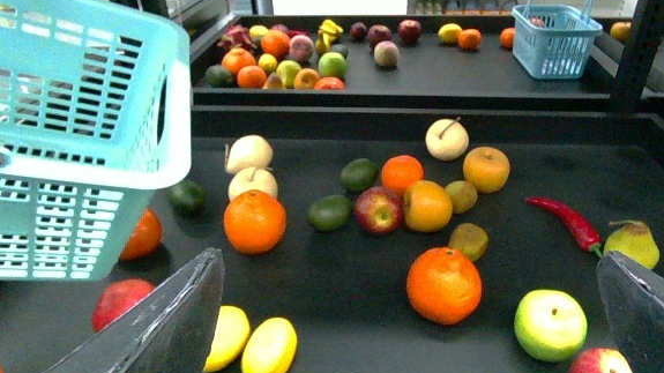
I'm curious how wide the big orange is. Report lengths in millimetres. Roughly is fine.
97mm
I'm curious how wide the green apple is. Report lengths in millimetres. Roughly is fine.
83mm
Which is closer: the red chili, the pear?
the pear
